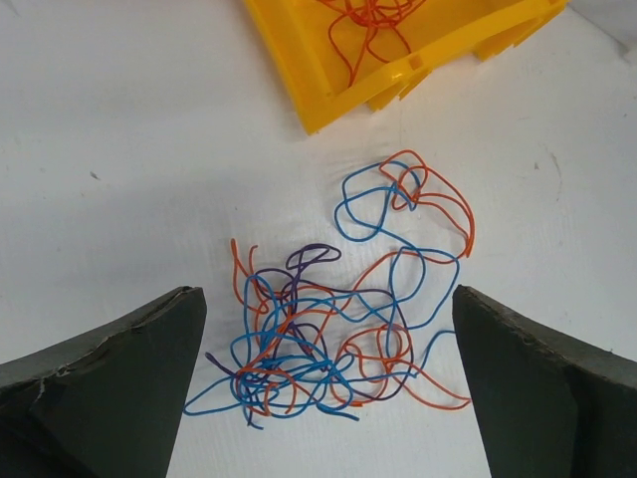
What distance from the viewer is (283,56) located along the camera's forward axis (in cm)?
25.5

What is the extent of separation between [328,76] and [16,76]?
19.3 centimetres

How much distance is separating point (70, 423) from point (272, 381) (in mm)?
215

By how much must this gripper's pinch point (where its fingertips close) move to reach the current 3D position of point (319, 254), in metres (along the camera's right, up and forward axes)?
(-0.002, 0.010, 0.142)

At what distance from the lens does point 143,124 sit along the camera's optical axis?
0.276 metres

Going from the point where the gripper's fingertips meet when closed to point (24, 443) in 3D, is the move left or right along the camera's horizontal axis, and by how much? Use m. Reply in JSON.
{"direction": "left", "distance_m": 0.047}

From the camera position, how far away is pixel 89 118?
0.893 feet

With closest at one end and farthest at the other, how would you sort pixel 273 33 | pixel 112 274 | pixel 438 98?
1. pixel 273 33
2. pixel 112 274
3. pixel 438 98

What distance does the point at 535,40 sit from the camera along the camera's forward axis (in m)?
0.312

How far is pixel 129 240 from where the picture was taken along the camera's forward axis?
276 millimetres

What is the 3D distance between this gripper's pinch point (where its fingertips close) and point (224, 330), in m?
0.154

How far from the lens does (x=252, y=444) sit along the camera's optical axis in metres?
0.287

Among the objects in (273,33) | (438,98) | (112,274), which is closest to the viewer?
(273,33)

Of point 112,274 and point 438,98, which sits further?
point 438,98

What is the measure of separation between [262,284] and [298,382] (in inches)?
2.80

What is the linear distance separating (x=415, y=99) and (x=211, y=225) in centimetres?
16.4

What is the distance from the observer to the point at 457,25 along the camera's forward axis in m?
0.301

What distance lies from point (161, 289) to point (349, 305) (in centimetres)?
12.3

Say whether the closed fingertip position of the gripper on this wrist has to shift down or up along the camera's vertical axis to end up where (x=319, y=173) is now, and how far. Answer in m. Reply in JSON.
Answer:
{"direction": "up", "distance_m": 0.064}

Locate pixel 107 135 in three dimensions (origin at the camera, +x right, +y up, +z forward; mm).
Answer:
(-132, 64, 274)

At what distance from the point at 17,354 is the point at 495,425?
281 mm

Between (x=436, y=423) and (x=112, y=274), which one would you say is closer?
(x=112, y=274)

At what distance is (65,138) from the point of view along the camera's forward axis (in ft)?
0.887

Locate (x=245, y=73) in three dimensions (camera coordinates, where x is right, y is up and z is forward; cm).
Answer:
(-4.8, 10.8, 28.4)

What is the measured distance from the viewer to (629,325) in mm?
323

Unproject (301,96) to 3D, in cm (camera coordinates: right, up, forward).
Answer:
(-1.0, 8.4, 25.6)

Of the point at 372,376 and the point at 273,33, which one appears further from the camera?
the point at 372,376
